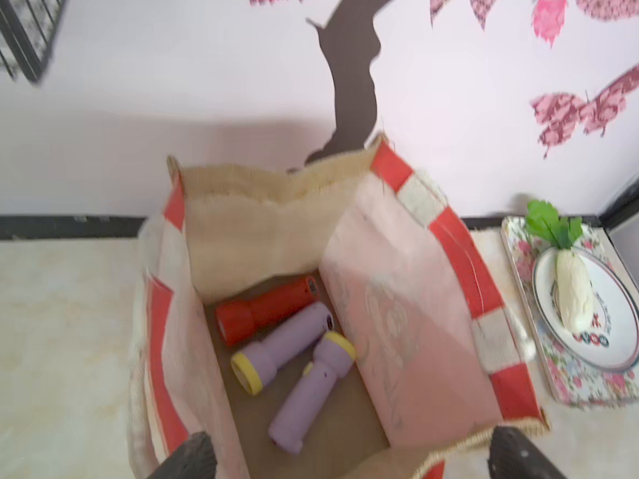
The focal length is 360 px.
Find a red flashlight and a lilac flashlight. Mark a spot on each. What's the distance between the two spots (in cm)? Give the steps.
Red flashlight: at (268, 309), depth ~ 41.5 cm
Lilac flashlight: at (283, 345), depth ~ 39.9 cm
Offset in the image plane ~ 3.9 cm
Depth offset = 41.5 - 39.9 = 1.6 cm
Distance = sqrt(offset in the image plane**2 + depth offset**2) = sqrt(3.9**2 + 1.6**2) = 4.2 cm
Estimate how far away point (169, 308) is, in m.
0.22
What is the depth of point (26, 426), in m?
0.34
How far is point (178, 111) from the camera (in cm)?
37.9
